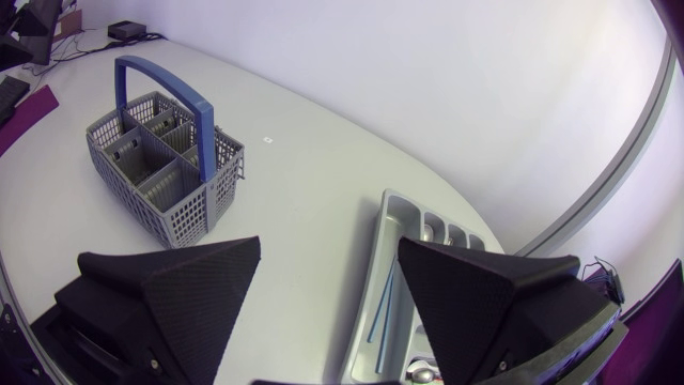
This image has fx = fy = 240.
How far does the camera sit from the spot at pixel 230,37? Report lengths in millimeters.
It's 675 mm away.
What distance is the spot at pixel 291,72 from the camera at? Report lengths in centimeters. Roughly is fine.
70 cm or so.
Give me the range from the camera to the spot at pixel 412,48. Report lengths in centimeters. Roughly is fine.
Estimated at 55 cm.
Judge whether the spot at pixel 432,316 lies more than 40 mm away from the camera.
yes
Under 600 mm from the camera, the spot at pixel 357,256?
yes
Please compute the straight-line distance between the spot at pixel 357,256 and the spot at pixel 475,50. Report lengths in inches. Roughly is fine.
The distance is about 23 in.
